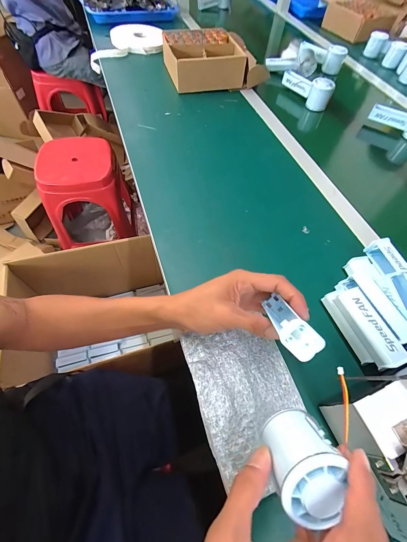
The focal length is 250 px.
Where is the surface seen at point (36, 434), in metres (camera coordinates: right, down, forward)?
(-0.233, 0.229, 0.353)

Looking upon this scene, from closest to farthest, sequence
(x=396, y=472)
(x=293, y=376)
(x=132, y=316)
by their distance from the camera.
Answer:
(x=396, y=472), (x=132, y=316), (x=293, y=376)

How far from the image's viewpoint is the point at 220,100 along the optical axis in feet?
2.162

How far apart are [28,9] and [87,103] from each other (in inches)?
16.48

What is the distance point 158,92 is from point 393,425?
0.823m

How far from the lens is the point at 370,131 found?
703 millimetres

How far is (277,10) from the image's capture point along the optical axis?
1.098m

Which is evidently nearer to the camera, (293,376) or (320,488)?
(320,488)

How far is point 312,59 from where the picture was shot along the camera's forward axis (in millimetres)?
748

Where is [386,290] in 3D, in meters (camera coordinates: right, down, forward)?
(0.245, 0.026, 0.337)

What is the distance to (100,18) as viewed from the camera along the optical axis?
0.852 m

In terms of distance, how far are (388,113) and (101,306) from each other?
80.9cm

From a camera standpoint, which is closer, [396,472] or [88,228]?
[396,472]

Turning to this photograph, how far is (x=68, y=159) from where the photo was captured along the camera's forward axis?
3.128ft

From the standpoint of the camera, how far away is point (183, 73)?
0.624 m

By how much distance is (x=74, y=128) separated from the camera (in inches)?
50.21

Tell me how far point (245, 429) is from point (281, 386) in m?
0.067

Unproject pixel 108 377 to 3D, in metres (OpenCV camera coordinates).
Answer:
(-0.184, 0.207, 0.490)

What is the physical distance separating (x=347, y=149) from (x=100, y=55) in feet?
5.574

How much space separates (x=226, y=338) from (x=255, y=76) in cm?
71.6

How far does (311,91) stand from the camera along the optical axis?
667mm

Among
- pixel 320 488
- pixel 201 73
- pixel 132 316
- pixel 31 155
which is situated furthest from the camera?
pixel 31 155

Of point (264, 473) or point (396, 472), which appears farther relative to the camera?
point (396, 472)
